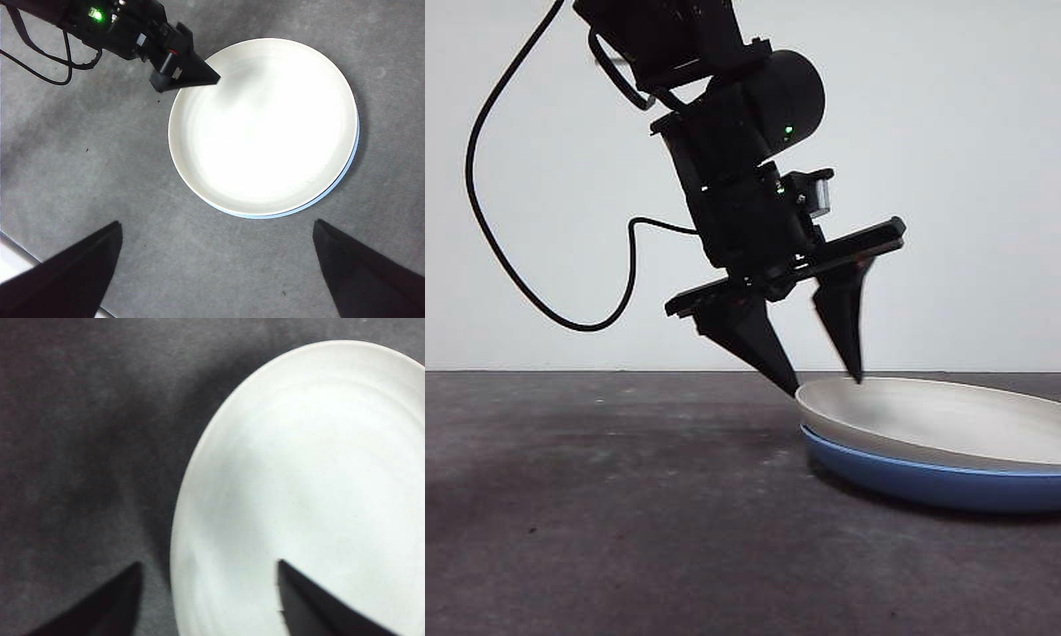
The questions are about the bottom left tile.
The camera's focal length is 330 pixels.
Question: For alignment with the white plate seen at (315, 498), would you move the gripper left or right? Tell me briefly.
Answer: Going by the photo, right.

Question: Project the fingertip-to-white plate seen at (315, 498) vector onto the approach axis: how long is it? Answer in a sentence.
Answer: I'd say 7.1 centimetres.

